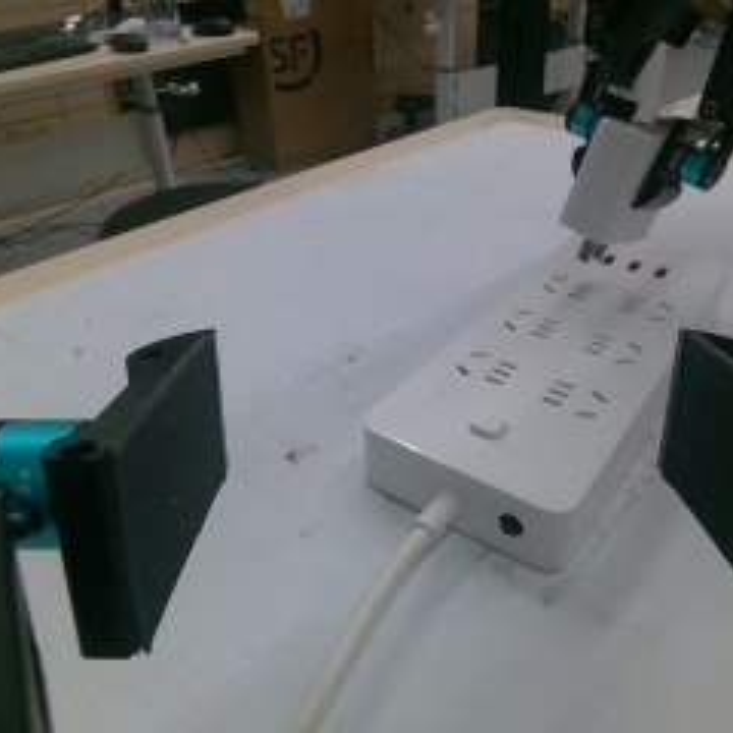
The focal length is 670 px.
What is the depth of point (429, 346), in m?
0.351
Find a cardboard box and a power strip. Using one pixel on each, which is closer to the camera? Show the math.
Cardboard box: pixel (300, 77), depth ~ 260.3 cm
Power strip: pixel (511, 426), depth ~ 24.9 cm
Comparison: 24.9 < 260.3
Closer to the camera: power strip
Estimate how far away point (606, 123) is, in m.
0.285
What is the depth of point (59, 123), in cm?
196.4
